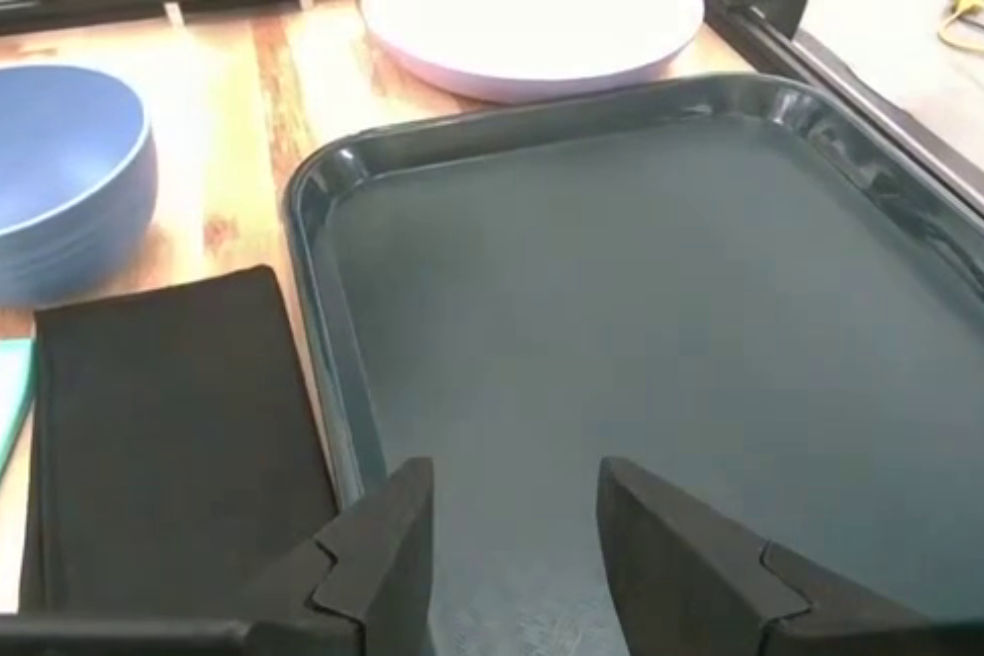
Question: If the arm jogs its gripper a bit to the left in the camera image, does that move it away from or toward the black rectangle?
(A) away from
(B) toward
Answer: (B) toward

Question: If you pull the black rectangle toward the centre of the photo, on which side of it are you, left or right?
(A) left
(B) right
Answer: (B) right

